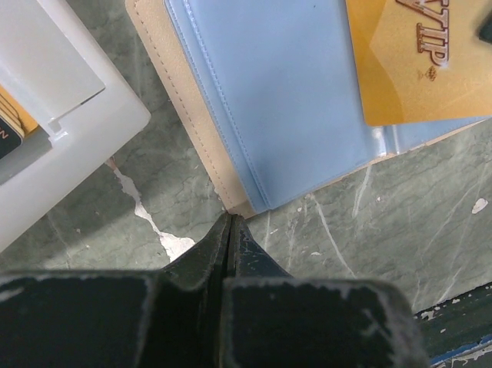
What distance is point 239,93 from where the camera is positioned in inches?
4.49

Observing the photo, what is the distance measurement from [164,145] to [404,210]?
0.135 metres

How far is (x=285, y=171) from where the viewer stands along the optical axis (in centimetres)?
13.3

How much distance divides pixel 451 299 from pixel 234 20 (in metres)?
0.231

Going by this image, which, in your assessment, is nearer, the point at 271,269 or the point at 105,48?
the point at 271,269

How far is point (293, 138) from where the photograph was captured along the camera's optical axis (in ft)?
0.417

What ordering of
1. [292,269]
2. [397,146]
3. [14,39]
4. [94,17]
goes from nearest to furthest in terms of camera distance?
[14,39], [94,17], [397,146], [292,269]

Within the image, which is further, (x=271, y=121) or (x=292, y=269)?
(x=292, y=269)

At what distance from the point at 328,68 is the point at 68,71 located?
0.090 m

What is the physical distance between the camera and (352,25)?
0.114m

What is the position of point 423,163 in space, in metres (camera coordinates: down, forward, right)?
(-0.012, 0.158, 0.094)

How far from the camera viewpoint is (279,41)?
0.110 meters

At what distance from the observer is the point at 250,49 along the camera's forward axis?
0.109 metres

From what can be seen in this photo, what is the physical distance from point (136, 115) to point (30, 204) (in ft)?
0.128

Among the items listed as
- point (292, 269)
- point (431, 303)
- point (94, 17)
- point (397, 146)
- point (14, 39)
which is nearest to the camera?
point (14, 39)

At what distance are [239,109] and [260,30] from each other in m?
0.029

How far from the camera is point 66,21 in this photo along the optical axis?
79 millimetres

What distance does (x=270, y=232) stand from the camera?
0.523ft

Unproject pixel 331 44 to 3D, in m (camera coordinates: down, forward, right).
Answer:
(-0.054, 0.115, 0.033)

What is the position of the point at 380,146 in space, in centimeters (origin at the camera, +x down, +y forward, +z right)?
(-1.8, 14.1, 6.4)

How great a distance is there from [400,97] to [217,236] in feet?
0.300

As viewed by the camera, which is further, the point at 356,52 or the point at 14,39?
the point at 356,52

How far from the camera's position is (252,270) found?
0.253 feet
